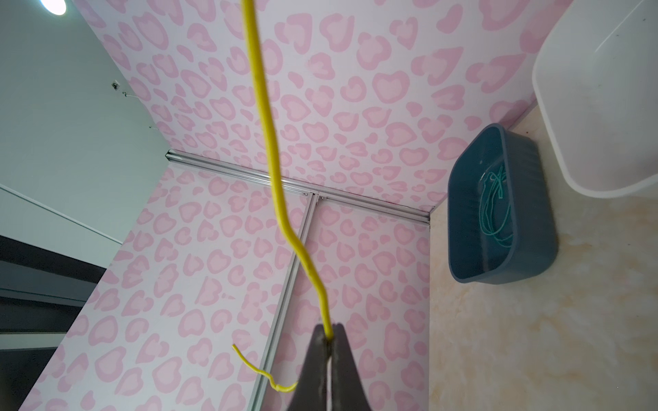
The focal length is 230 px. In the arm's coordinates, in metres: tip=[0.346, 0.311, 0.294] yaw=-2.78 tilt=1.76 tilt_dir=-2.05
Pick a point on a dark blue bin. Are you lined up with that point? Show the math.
Dark blue bin: at (483, 261)
Spot straight below the gripper: right of the image
Offset right in the image ≈ 0.149 m, ignoring height (the point only appears left of the landing spot because of the viewpoint)
Offset up in the image ≈ 0.319 m
Image right, in the arm's axes = (cos(yaw), sin(yaw)) = (cos(-2.78), sin(-2.78)) = (-0.935, -0.354)
Image up, in the arm's axes = (-sin(yaw), cos(yaw)) = (0.354, -0.935)
Move = offset right × image right + offset up × image up = 0.149 × (-0.935, -0.354) + 0.319 × (0.354, -0.935) = (-0.026, -0.351) m
Target = tip + move = (0.346, 0.311) + (-0.026, -0.351) = (0.320, -0.040) m
Length of the move = √((-0.026)² + (-0.351)²) = 0.352 m
Lined up (within 0.02 m)? 0.352 ≥ 0.02, so no
